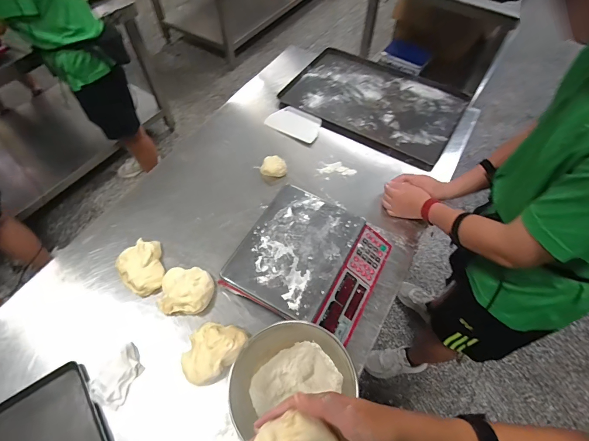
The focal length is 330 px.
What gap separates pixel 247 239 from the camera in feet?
2.463

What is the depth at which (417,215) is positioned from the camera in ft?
2.738

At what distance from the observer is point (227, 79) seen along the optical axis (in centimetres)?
235.2

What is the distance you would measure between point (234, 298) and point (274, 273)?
135 millimetres

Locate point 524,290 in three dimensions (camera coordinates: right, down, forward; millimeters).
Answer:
(491, 150, 702)

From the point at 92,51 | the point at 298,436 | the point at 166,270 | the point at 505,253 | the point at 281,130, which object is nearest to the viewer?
the point at 298,436

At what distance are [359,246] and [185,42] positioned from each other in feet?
7.598

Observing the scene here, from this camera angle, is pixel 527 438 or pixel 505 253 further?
pixel 505 253

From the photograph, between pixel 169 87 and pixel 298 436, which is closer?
pixel 298 436

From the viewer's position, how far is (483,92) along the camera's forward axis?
1985 mm

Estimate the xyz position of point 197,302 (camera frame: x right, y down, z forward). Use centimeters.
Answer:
(-21.8, 18.3, 74.3)

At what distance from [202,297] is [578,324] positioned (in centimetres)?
163.5

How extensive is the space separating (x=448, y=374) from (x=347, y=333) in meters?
0.936

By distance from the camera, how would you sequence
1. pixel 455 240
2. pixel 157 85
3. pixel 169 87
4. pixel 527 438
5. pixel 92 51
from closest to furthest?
pixel 527 438, pixel 455 240, pixel 92 51, pixel 157 85, pixel 169 87

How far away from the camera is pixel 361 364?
27.94 inches

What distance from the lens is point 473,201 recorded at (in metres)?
1.767

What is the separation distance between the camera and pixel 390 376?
131.7 centimetres

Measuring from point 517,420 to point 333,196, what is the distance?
3.903ft

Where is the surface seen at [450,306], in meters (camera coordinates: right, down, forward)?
(0.419, 0.232, 0.885)

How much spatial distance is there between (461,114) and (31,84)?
2.434 metres

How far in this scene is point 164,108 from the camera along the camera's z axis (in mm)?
1950

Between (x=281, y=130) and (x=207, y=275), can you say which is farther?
(x=281, y=130)

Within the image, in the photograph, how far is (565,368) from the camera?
1.369 m
